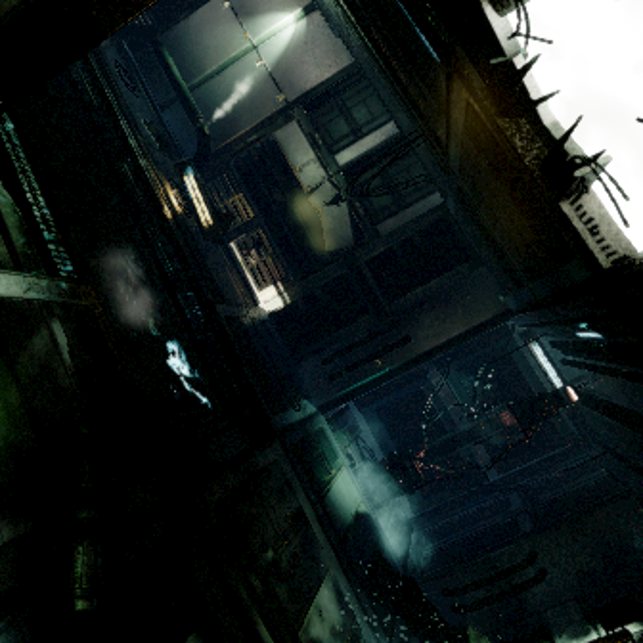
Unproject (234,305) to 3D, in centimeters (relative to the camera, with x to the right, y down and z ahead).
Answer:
(-162, -33, 1106)

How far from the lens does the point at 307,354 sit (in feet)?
42.3

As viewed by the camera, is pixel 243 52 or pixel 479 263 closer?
pixel 479 263

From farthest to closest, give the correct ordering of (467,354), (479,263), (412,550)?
(467,354) → (412,550) → (479,263)

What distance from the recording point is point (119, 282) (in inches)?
357

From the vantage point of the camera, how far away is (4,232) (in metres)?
5.38

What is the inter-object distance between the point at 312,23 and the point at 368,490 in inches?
405

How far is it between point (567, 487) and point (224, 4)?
43.2ft

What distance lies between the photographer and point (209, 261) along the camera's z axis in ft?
37.3

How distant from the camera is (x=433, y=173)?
11.9m

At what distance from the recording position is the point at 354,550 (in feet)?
34.3

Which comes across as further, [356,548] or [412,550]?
[412,550]

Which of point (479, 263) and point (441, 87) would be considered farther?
point (479, 263)

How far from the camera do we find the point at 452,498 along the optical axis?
16.3 m

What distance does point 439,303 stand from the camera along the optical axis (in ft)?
41.7

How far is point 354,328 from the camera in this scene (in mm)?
12738

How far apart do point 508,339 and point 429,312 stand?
13.3 feet

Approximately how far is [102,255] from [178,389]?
7.89 feet

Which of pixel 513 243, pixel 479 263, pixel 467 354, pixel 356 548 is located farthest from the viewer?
pixel 467 354

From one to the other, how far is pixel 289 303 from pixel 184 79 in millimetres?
5974

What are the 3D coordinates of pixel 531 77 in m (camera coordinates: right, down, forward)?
(1.63, -1.95, 4.93)

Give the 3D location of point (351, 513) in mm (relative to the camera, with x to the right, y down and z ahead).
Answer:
(430, 3272, 11324)

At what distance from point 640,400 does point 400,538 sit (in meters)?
6.18
